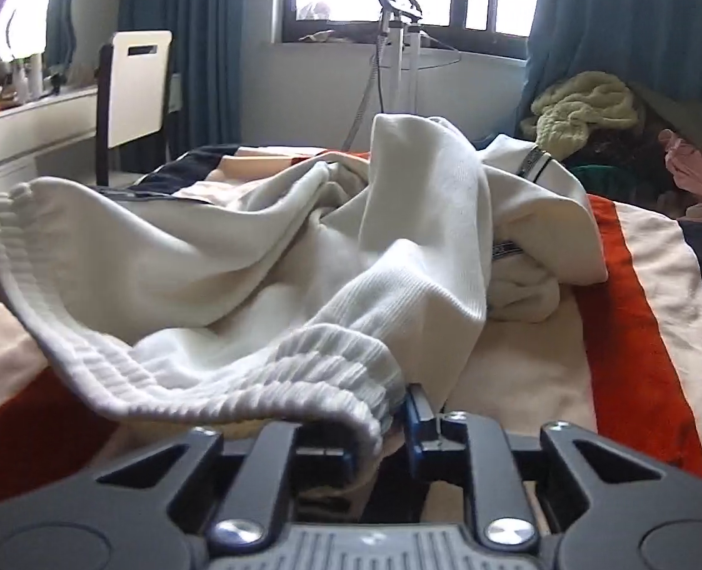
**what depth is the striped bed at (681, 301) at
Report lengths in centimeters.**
47.2 cm

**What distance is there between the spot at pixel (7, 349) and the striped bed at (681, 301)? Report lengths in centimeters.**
71.6 cm

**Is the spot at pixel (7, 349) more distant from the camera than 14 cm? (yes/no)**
Yes

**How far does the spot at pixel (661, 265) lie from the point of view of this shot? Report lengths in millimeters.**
542 mm

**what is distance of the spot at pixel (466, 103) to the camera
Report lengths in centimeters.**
178.5 cm

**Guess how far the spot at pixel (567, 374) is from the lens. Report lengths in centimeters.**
34.9 cm

